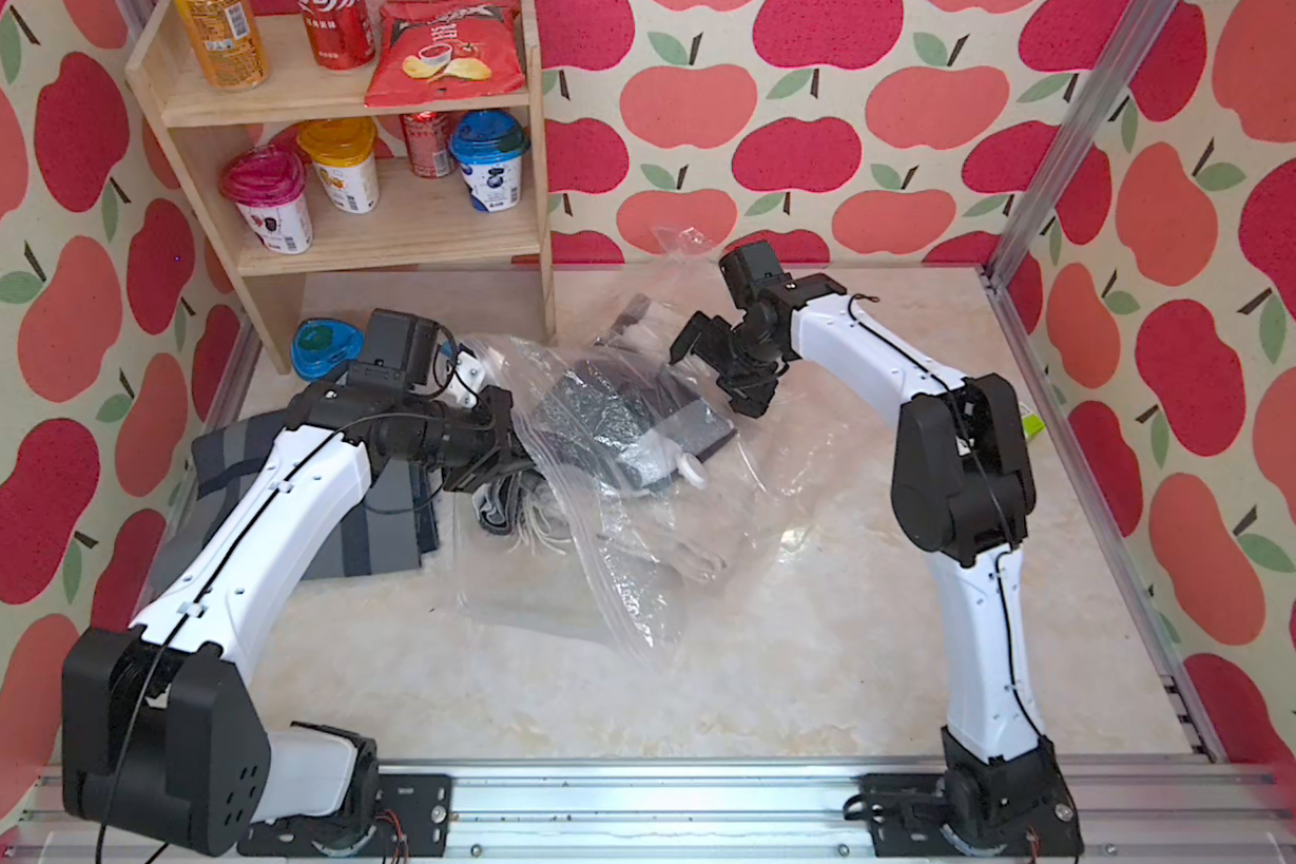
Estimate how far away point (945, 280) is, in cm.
122.5
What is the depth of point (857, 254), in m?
1.262
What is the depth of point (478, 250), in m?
0.974
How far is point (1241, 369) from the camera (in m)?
0.804
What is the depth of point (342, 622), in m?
0.891
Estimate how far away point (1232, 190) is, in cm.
81.9
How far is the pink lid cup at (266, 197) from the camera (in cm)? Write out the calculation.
Opposite edges: (228, 200), (304, 194)
Real span ≈ 8.4 cm
Apparent span = √((304 - 228)² + (200 - 194)²) = 76 px
Focal length ≈ 770 px
Depth = focal length · real span / apparent span = 770 · 8.4 / 76 = 85.1 cm
